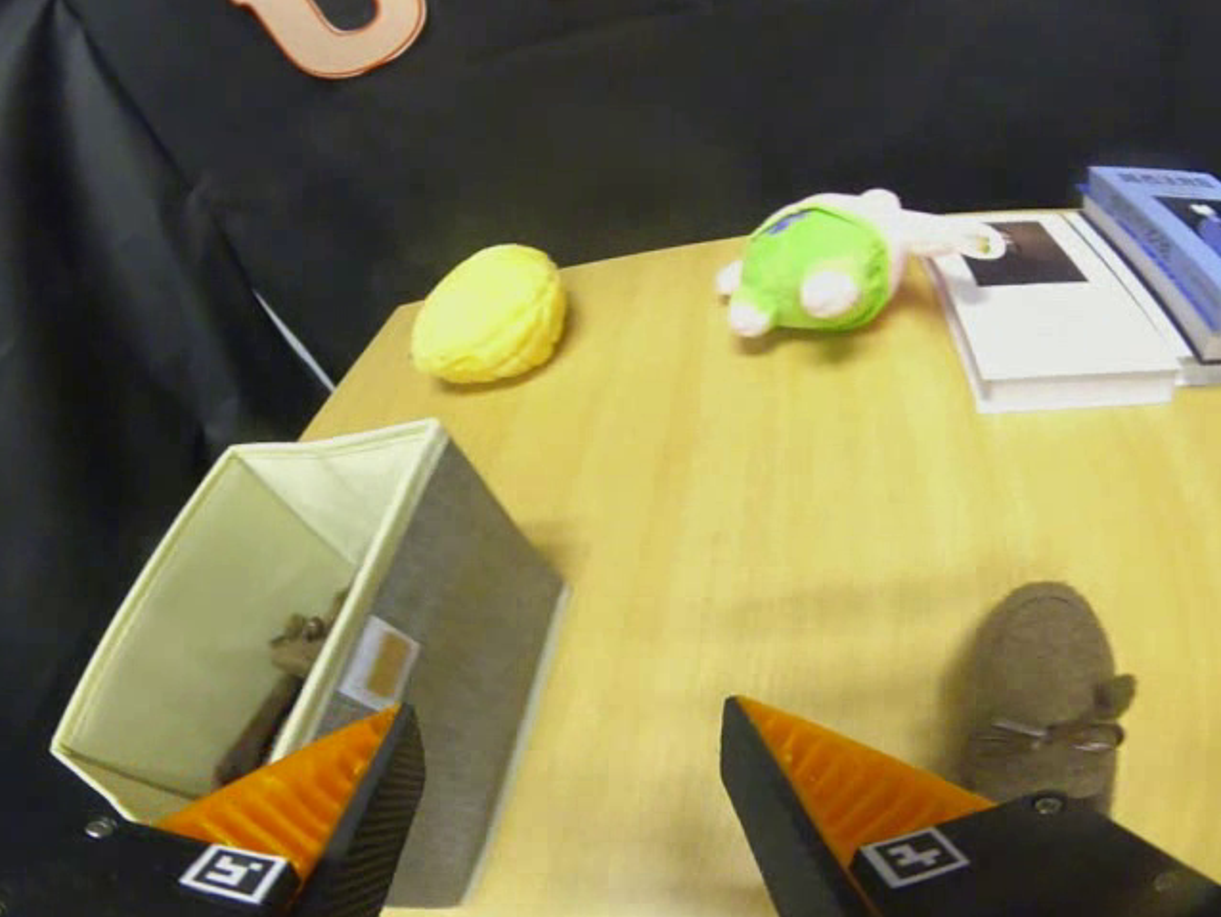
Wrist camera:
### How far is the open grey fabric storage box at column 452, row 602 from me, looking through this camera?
29.8 centimeters

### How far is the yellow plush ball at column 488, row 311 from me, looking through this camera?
56.9 centimeters

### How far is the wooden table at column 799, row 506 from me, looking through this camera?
38.8 centimeters

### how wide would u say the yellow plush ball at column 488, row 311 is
14.9 centimeters

